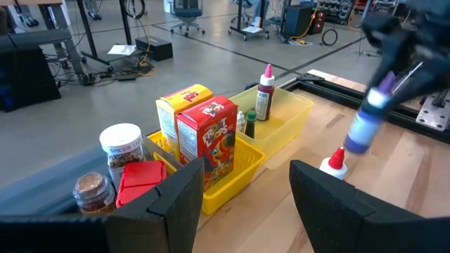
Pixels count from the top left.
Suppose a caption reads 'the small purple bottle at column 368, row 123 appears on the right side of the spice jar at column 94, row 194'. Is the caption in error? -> no
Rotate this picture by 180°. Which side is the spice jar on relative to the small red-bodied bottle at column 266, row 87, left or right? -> right
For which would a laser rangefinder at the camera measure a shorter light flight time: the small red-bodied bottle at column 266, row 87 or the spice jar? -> the spice jar
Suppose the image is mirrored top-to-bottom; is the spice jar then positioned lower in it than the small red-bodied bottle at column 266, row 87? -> no
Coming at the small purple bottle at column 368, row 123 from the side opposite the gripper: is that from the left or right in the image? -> right
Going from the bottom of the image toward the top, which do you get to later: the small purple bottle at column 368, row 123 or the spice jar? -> the small purple bottle
